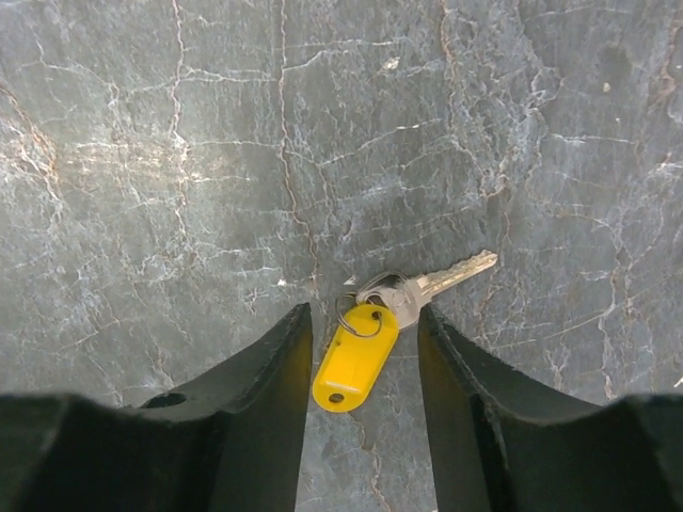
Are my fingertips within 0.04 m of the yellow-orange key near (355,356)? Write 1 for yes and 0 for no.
1
